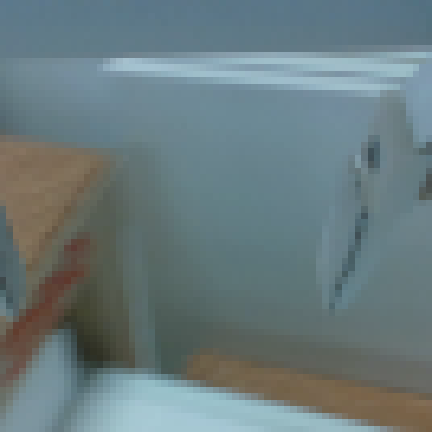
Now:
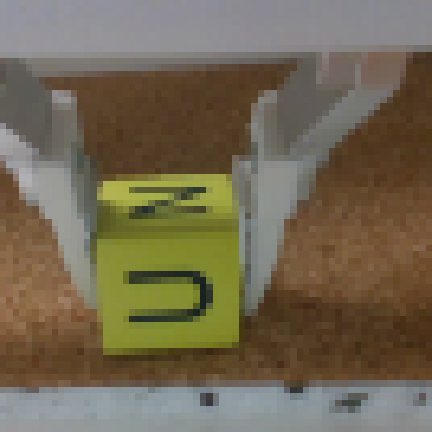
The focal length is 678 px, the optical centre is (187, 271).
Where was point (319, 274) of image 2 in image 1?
out of view
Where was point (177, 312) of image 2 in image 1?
out of view
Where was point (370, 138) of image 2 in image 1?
out of view
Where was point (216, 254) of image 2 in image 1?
out of view
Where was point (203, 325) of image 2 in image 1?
out of view
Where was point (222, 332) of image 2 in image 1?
out of view
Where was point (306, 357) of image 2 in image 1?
out of view
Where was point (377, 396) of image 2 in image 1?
out of view
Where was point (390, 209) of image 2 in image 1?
out of view
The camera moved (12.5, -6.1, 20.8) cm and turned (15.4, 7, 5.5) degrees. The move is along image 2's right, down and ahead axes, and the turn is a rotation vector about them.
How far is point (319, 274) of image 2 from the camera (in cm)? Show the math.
Same point in image 1: out of view, so can't triangulate
Estimated depth ≈ 20.5 cm
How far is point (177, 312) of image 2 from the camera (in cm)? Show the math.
Same point in image 1: out of view, so can't triangulate
Estimated depth ≈ 17.5 cm
